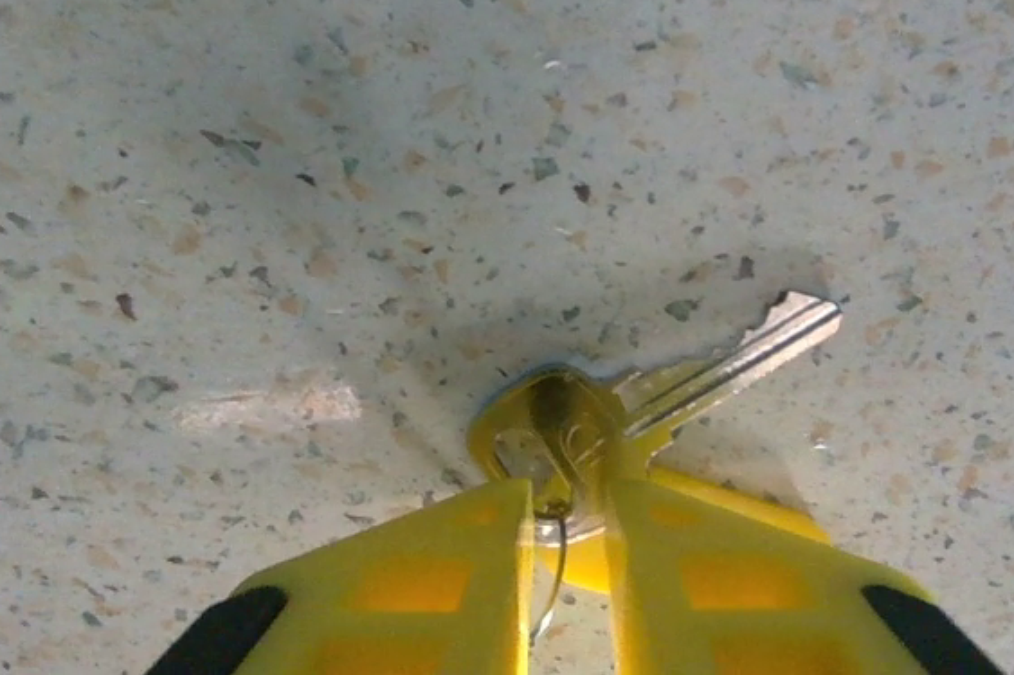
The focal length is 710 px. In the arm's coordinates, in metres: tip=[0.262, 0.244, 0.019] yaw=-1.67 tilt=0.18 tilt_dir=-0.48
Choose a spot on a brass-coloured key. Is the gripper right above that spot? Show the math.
Brass-coloured key: pixel (562, 420)
Going straight down, the gripper lands at: (565, 478)
Error right in the image: about -0.001 m
Error up in the image: about 0.010 m
Image right, in the arm's axes = (cos(yaw), sin(yaw)) = (cos(-1.67), sin(-1.67)) = (-0.099, -0.995)
Image up, in the arm's axes = (-sin(yaw), cos(yaw)) = (0.995, -0.099)
Move = error right * image right + error up * image up = -0.001 * (-0.099, -0.995) + 0.010 * (0.995, -0.099) = (0.010, 0.000) m
Target = tip + move = (0.262, 0.244) + (0.010, 0.000) = (0.272, 0.244) m
Distance to move = sqrt(0.010^2 + 0.000^2) = 0.010 m
Lined up (within 0.02 m)? 0.010 < 0.02, so yes
